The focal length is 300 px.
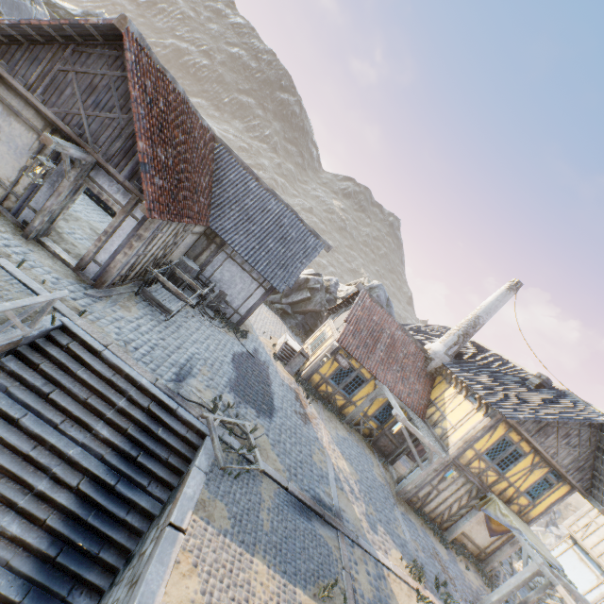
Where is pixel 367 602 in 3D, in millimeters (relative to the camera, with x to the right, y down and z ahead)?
(1610, 7379, 7414)

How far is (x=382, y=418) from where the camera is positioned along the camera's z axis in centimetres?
1642

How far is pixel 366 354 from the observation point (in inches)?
620

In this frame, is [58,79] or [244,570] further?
[58,79]

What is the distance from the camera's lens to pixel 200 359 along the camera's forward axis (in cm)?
1027

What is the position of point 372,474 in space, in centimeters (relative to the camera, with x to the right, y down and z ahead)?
(316, 774, 1357)

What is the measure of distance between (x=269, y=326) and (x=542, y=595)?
16197mm

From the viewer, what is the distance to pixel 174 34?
76.5m

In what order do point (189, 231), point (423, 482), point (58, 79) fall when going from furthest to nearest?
point (423, 482)
point (189, 231)
point (58, 79)

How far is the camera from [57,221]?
28.4 ft

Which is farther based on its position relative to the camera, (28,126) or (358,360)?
(358,360)

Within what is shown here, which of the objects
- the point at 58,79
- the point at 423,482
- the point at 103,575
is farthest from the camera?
the point at 423,482

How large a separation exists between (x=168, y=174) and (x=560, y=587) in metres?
18.4

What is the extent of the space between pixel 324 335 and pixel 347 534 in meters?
10.0

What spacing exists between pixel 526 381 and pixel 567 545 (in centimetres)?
1193

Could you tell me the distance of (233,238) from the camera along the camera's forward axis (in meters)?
13.3

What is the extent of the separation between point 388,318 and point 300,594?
42.6 ft

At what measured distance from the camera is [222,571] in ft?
17.8

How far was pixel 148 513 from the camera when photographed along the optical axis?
6.40 metres

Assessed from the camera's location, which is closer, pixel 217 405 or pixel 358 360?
pixel 217 405

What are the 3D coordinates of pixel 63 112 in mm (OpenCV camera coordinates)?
(-6078, -4826, 7703)

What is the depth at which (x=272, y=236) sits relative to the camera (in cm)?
1430

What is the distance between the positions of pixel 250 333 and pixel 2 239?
32.9ft
